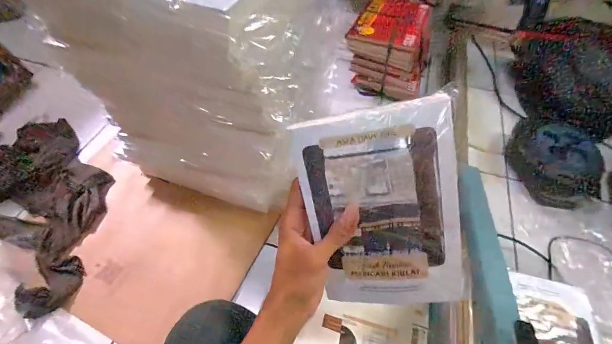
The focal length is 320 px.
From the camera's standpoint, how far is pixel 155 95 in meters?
0.546

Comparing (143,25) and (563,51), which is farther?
(563,51)

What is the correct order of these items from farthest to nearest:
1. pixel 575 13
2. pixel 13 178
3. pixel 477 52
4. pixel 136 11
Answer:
pixel 477 52 → pixel 575 13 → pixel 13 178 → pixel 136 11

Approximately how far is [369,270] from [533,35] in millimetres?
873

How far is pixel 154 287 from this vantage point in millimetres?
546

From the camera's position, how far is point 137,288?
53.9cm

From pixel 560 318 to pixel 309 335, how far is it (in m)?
0.342

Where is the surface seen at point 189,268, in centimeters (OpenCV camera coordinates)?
(-21.0, 17.4, 56.9)

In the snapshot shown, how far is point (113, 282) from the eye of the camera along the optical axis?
0.528 m

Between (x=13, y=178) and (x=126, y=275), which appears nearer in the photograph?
(x=126, y=275)

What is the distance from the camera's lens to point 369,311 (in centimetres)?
42.9

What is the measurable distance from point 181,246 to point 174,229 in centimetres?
3.4

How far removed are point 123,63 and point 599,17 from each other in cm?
99.6

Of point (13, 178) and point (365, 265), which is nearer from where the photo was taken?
point (365, 265)

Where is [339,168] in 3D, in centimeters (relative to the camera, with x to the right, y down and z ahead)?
(3.1, -0.3, 28.5)

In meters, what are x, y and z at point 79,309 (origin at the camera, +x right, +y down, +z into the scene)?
(-0.358, 0.217, 0.500)

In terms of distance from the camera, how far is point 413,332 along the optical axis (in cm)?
41.9

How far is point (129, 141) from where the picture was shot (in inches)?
22.77

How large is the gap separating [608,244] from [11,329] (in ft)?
3.248

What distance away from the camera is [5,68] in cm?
66.3

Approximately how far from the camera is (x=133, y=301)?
53.3 cm

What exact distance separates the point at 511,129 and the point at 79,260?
941 mm

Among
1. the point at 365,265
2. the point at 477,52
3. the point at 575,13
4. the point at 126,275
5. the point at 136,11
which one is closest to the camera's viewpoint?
the point at 365,265
